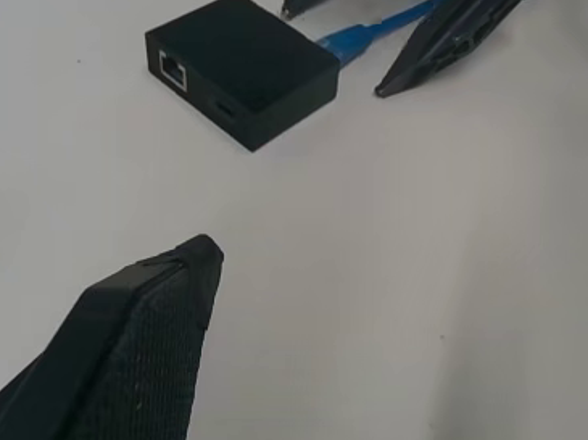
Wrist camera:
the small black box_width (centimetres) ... 5.8
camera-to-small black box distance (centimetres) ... 21.6
